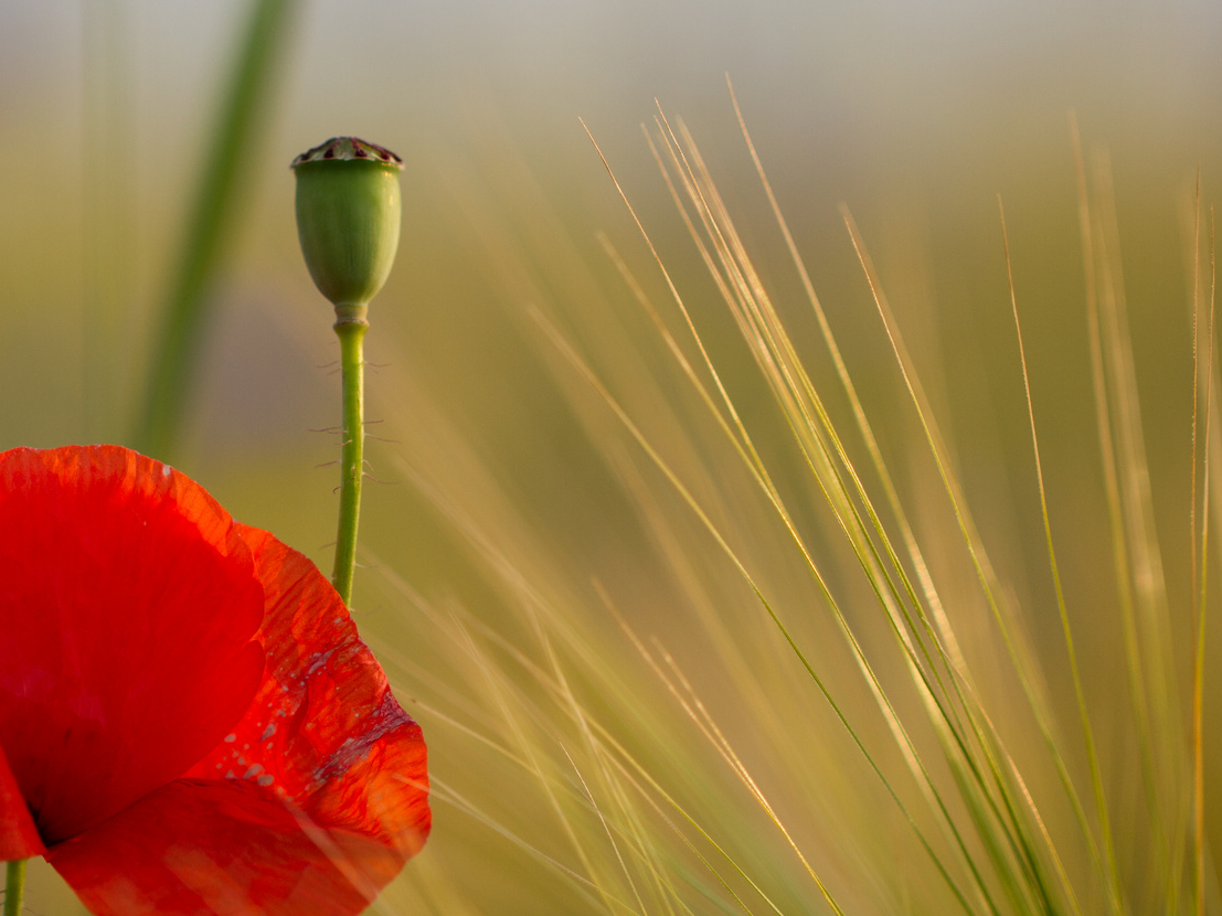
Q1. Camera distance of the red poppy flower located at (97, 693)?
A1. 134 millimetres, roughly.

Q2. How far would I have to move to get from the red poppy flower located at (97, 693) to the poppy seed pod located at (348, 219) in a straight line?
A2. Close to 49 millimetres.

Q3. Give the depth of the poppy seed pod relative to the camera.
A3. Roughly 140 millimetres.

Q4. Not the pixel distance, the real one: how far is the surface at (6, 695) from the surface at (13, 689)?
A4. Estimated: 1 millimetre.

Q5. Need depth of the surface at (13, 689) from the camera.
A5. The surface at (13, 689) sits about 133 millimetres away.

